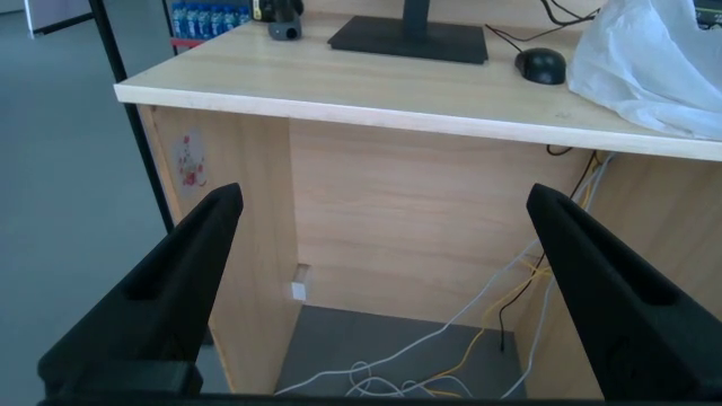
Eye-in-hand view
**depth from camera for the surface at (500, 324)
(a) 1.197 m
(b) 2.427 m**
(a)

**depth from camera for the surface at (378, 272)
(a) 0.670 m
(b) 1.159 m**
(b)

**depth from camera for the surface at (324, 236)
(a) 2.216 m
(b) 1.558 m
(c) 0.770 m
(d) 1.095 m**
(d)

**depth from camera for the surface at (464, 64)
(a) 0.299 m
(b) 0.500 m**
(b)

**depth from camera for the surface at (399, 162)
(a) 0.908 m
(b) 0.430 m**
(a)

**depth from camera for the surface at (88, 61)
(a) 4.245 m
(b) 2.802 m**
(b)

